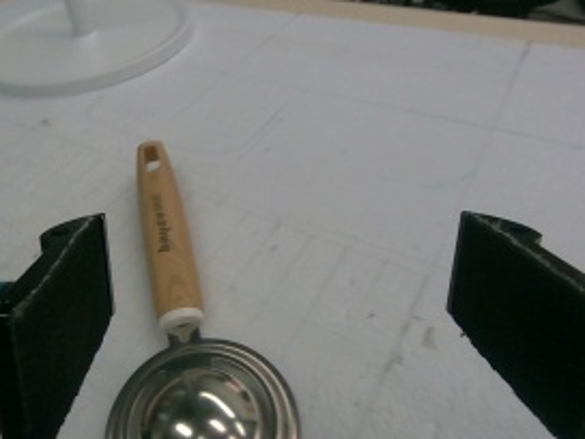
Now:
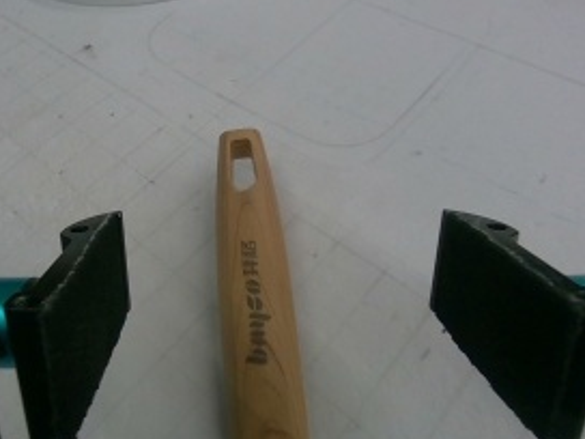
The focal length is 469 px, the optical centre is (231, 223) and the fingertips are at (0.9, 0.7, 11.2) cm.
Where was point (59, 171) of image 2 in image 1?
[30, 192]
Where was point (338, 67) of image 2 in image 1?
[217, 111]
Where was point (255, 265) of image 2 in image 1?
[161, 208]
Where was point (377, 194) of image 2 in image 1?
[244, 174]
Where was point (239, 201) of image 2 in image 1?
[150, 176]
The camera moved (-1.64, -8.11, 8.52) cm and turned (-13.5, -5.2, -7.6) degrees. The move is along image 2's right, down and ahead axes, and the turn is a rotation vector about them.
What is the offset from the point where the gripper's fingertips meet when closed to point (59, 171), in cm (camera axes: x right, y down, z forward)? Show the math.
Match in image 1: (30, 192)
Lens distortion: small
Without the rotation = (30, 192) rotated by (13.5, 5.2, 7.6) degrees = (83, 56)
Parallax in y = 56 − 171 = -115 px
Pixels from centre = 56 − 223 = -167 px
Depth = (focal length × move down − pixels from centre × move ahead) / parallax = (469 × (-8.11) − (-167) × 8.52) / (-115) = (-3803.59 − (-1422.84)) / (-115) = -2380.75 / (-115) = 20.7 cm
Right of the camera = (x − centre x) × depth / focal length = (59 − 231) × 20.7 / 469 = -7.6 cm
Down from the camera = (y − centre y) × depth / focal length = (171 − 223) × 20.7 / 469 = -2.3 cm
From the fingertips = (right, down, depth) − fingertips = (-7.6, -2.3, 20.7) − (0.9, 0.7, 11.2) = (-8.5, -3.0, 9.5) cm
If I closed now, would that point be between the fingertips? no
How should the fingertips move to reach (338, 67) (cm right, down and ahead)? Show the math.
Match in image 1: (217, 111)
Lens distortion: small
Without the rotation = (217, 111) rotated by (13.5, 5.2, 7.6) degrees = (285, -14)
Parallax in y = -14 − 67 = -81 px
Pixels from centre = -14 − 223 = -237 px
Depth = (focal length × move down − pixels from centre × move ahead) / parallax = (469 × (-8.11) − (-237) × 8.52) / (-81) = (-3803.59 − (-2019.24)) / (-81) = -1784.35 / (-81) = 22.0 cm
Right of the camera = (x − centre x) × depth / focal length = (338 − 231) × 22.0 / 469 = 5.0 cm
Down from the camera = (y − centre y) × depth / focal length = (67 − 223) × 22.0 / 469 = -7.3 cm
From the fingertips = (right, down, depth) − fingertips = (5.0, -7.3, 22.0) − (0.9, 0.7, 11.2) = (4.1, -8.0, 10.8) cm
If I closed now, would that point be between the fingertips? no
